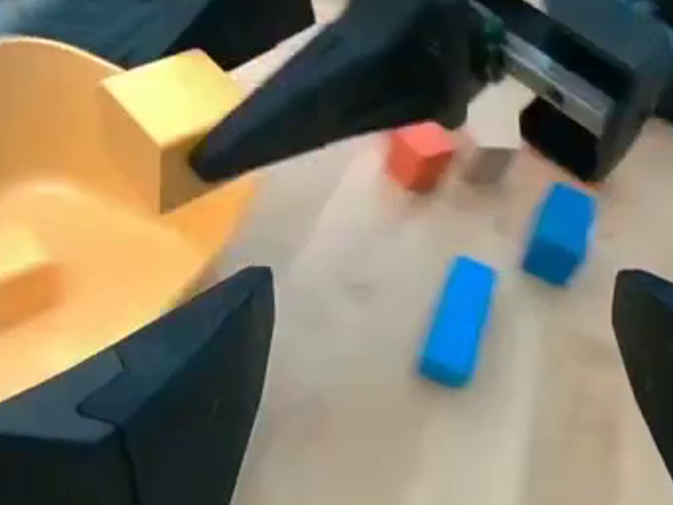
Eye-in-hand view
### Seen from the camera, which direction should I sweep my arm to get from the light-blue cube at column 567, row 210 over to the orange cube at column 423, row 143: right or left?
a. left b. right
a

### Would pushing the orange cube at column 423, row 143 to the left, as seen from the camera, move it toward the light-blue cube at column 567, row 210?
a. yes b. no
b

